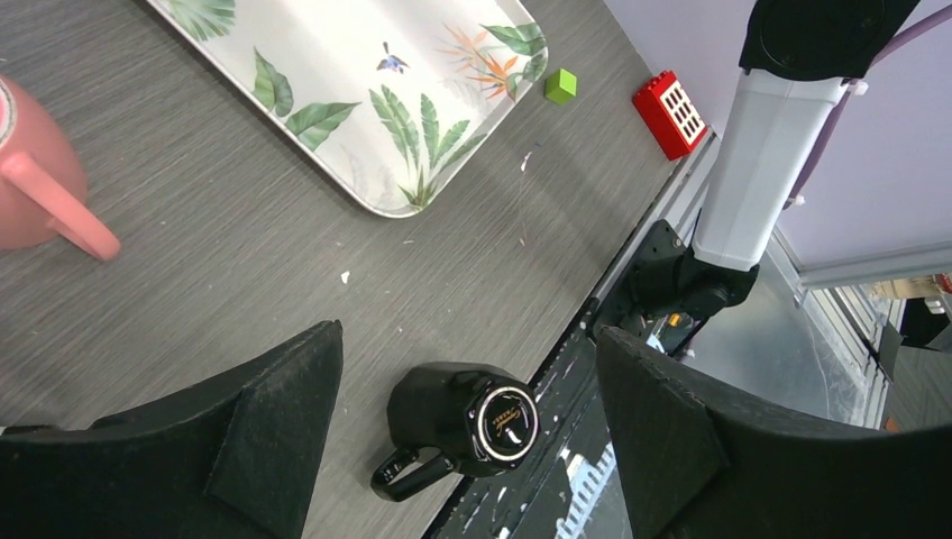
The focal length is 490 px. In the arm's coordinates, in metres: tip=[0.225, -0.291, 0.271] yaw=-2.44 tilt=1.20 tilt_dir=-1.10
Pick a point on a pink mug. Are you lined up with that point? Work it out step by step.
Pink mug: at (44, 212)
Spot straight below the gripper: (299, 373)
Error right in the image ≈ -0.154 m
Error up in the image ≈ 0.078 m
Image right, in the arm's axes = (cos(yaw), sin(yaw)) = (cos(-2.44), sin(-2.44)) = (-0.764, -0.645)
Image up, in the arm's axes = (-sin(yaw), cos(yaw)) = (0.645, -0.764)
Move = error right × image right + error up × image up = -0.154 × (-0.764, -0.645) + 0.078 × (0.645, -0.764) = (0.168, 0.040) m
New position = tip + move = (0.225, -0.291) + (0.168, 0.040) = (0.393, -0.251) m
Distance to move = √(0.168² + 0.040²) = 0.173 m
Lined up (within 0.02 m)? 0.173 ≥ 0.02, so no
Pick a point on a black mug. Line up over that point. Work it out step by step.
Black mug: at (460, 409)
Spot straight below the gripper: (299, 373)
Error right in the image ≈ 0.082 m
Error up in the image ≈ -0.025 m
Image right, in the arm's axes = (cos(yaw), sin(yaw)) = (cos(-2.44), sin(-2.44)) = (-0.764, -0.645)
Image up, in the arm's axes = (-sin(yaw), cos(yaw)) = (0.645, -0.764)
Move = error right × image right + error up × image up = 0.082 × (-0.764, -0.645) + (-0.025) × (0.645, -0.764) = (-0.079, -0.034) m
New position = tip + move = (0.225, -0.291) + (-0.079, -0.034) = (0.146, -0.325) m
Distance to move = √((-0.079)² + (-0.034)²) = 0.086 m
Lined up already (within 0.02 m)? 0.086 ≥ 0.02, so no
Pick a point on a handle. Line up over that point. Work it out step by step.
Handle: at (78, 224)
Spot straight below the gripper: (299, 373)
Error right in the image ≈ -0.135 m
Error up in the image ≈ 0.070 m
Image right, in the arm's axes = (cos(yaw), sin(yaw)) = (cos(-2.44), sin(-2.44)) = (-0.764, -0.645)
Image up, in the arm's axes = (-sin(yaw), cos(yaw)) = (0.645, -0.764)
Move = error right × image right + error up × image up = -0.135 × (-0.764, -0.645) + 0.070 × (0.645, -0.764) = (0.148, 0.034) m
New position = tip + move = (0.225, -0.291) + (0.148, 0.034) = (0.373, -0.257) m
Distance to move = √(0.148² + 0.034²) = 0.152 m
Lined up already (within 0.02 m)? 0.152 ≥ 0.02, so no
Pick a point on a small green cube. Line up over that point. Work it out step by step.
Small green cube: at (560, 83)
Spot straight below the gripper: (299, 373)
Error right in the image ≈ 0.235 m
Error up in the image ≈ 0.316 m
Image right, in the arm's axes = (cos(yaw), sin(yaw)) = (cos(-2.44), sin(-2.44)) = (-0.764, -0.645)
Image up, in the arm's axes = (-sin(yaw), cos(yaw)) = (0.645, -0.764)
Move = error right × image right + error up × image up = 0.235 × (-0.764, -0.645) + 0.316 × (0.645, -0.764) = (0.024, -0.393) m
New position = tip + move = (0.225, -0.291) + (0.024, -0.393) = (0.249, -0.684) m
Distance to move = √(0.024² + (-0.393)²) = 0.394 m
Lined up already (within 0.02 m)? 0.394 ≥ 0.02, so no
